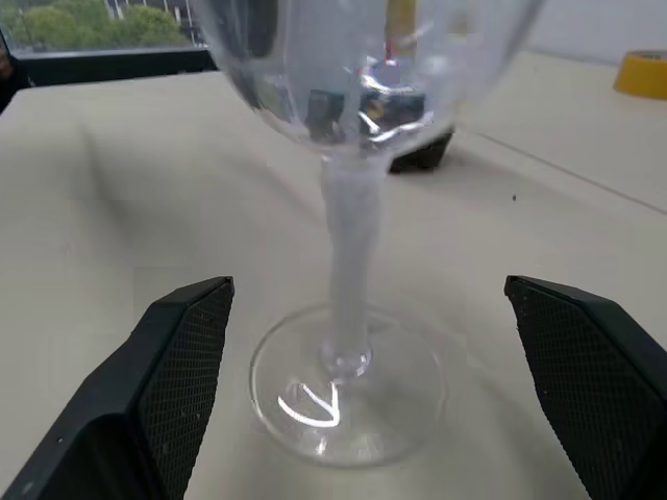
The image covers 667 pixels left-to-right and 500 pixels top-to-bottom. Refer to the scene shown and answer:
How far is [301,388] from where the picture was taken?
13.9 cm

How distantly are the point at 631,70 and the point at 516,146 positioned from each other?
251mm

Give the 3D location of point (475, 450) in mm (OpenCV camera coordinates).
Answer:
(43, 59, 117)

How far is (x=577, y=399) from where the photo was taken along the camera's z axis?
7.4cm

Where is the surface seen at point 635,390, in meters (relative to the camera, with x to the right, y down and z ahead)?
(0.046, 0.021, 0.061)

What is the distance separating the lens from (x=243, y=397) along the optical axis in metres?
0.136

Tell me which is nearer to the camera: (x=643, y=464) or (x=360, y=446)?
(x=643, y=464)

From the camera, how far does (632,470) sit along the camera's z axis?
2.42 inches

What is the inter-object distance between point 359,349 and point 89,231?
0.175m

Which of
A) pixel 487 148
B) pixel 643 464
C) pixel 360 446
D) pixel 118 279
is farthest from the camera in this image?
pixel 487 148

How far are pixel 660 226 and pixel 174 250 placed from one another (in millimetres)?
268

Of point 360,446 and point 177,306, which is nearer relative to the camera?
point 177,306

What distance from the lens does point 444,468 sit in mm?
114

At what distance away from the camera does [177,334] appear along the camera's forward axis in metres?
0.068

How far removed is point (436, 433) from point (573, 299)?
6.8 cm

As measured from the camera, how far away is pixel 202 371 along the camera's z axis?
0.079 metres

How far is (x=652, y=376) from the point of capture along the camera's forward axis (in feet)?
0.193

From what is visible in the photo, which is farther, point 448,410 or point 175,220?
point 175,220

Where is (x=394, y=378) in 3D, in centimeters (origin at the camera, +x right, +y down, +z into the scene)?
(2.3, 4.5, 14.1)

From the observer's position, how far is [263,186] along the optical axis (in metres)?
0.275

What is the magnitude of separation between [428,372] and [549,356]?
0.063 m

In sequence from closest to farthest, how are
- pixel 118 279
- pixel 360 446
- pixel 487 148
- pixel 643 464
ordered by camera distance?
pixel 643 464 → pixel 360 446 → pixel 118 279 → pixel 487 148

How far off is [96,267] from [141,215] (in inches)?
2.10
